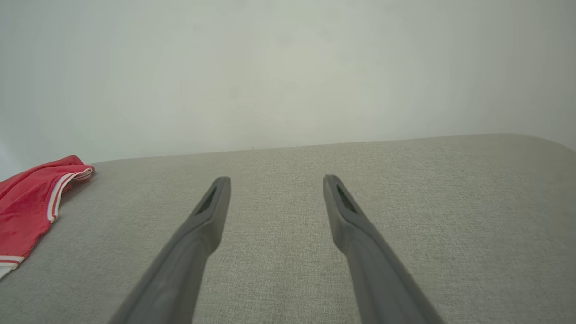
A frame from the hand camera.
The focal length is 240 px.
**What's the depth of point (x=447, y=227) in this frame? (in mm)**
About 229 mm

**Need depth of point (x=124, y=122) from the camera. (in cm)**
About 69.9 cm

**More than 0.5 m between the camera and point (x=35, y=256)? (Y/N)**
N

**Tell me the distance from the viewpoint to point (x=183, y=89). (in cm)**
About 62.3 cm

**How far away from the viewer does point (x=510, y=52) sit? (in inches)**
About 18.4 in

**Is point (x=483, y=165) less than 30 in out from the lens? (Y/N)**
Y

